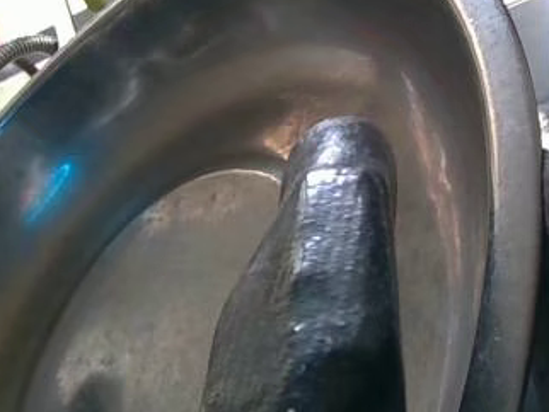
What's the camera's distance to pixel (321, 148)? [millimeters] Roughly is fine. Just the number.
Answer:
80
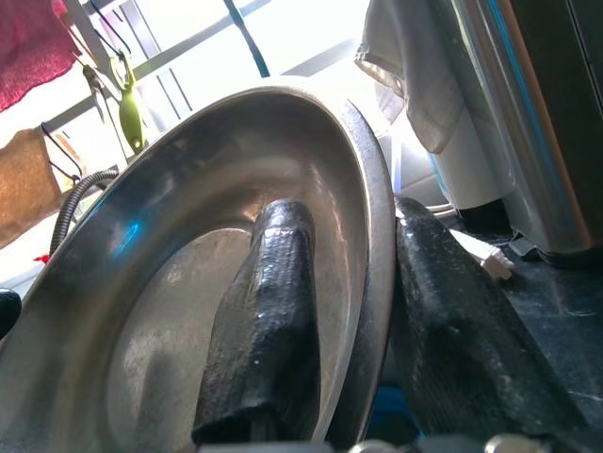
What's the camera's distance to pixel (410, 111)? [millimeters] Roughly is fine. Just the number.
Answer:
348
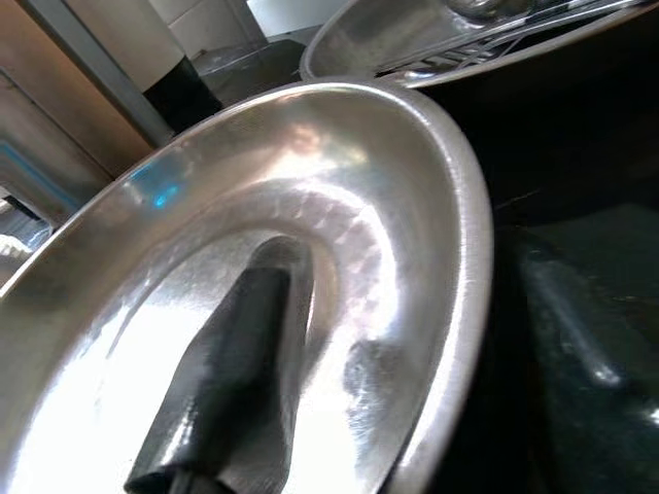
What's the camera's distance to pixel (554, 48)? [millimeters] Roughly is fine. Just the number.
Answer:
113
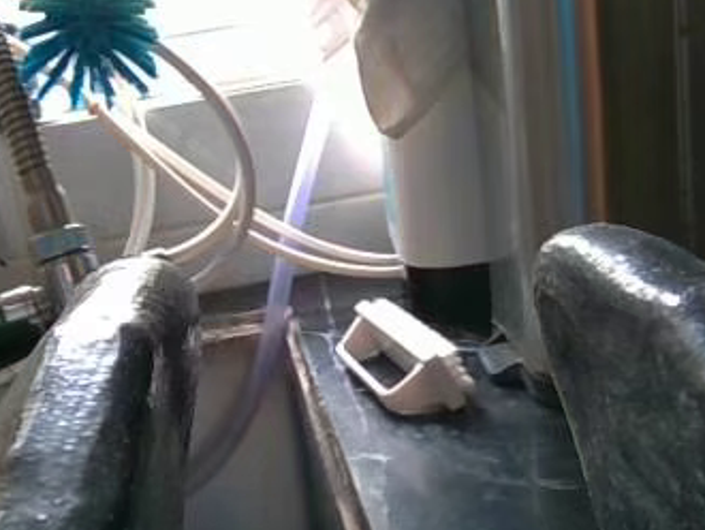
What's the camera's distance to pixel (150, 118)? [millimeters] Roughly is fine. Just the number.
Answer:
523
